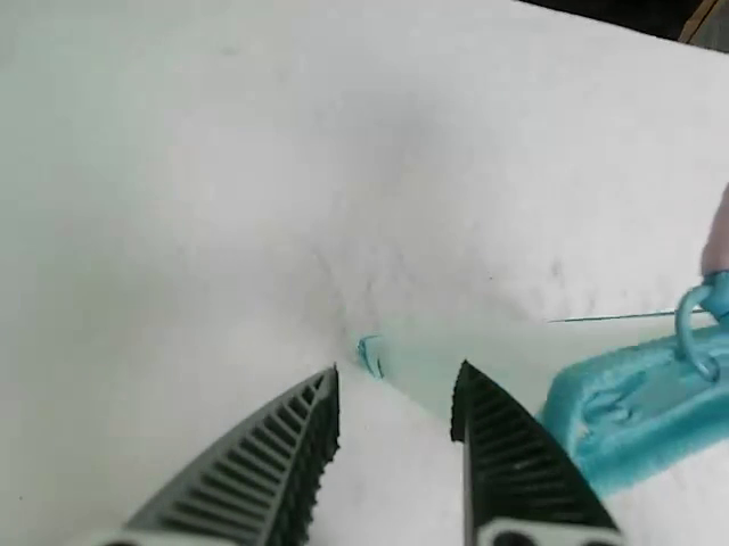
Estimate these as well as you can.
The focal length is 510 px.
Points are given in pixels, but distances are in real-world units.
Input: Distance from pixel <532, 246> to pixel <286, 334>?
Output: 175 millimetres
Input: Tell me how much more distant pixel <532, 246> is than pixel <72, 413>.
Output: 47 millimetres
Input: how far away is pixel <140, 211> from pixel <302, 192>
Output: 112 millimetres
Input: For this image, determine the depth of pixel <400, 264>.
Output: 343 millimetres
